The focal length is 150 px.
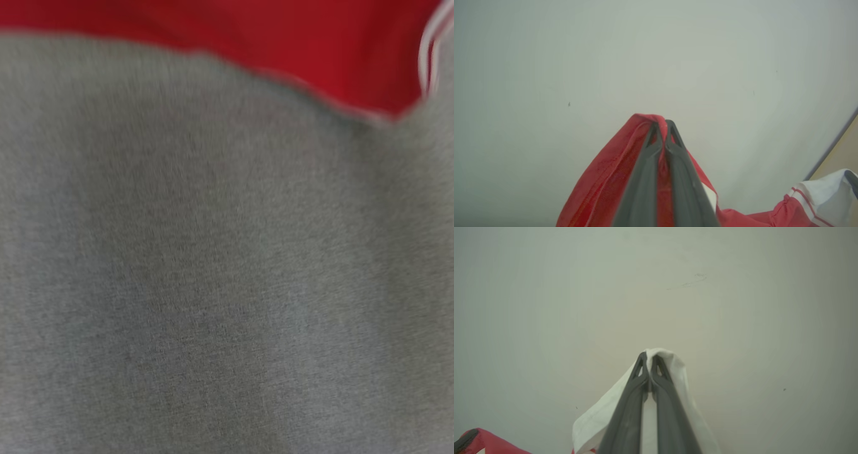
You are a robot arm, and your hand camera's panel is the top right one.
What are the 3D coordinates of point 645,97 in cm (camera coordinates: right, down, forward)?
(-2.5, -4.9, 33.4)

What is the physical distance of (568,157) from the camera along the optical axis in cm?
32.7

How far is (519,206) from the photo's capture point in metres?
0.313

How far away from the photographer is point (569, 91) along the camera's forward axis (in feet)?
0.947

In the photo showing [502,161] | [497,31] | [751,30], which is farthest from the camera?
[751,30]

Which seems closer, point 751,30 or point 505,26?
point 505,26

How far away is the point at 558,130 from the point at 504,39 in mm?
176

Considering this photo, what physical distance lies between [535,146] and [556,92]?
0.389 ft

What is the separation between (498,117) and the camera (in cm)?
25.4

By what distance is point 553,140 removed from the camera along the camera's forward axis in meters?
0.305

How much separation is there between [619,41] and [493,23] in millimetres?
198

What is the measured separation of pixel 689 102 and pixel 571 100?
27.7 cm

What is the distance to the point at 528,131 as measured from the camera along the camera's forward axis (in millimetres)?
281

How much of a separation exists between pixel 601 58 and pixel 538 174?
10.99 inches

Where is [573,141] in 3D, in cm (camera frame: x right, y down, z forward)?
(-18.0, 4.7, 32.1)

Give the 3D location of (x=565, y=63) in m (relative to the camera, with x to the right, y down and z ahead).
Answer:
(-0.165, -0.102, 0.269)

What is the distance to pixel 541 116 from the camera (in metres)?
0.283

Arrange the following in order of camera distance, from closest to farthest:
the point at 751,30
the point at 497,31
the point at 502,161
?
the point at 497,31
the point at 502,161
the point at 751,30

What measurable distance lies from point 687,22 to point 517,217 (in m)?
0.590

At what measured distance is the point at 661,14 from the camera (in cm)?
29.8

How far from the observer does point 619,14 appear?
0.275 m

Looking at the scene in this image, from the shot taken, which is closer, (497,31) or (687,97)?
(497,31)

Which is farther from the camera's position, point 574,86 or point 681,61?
point 681,61
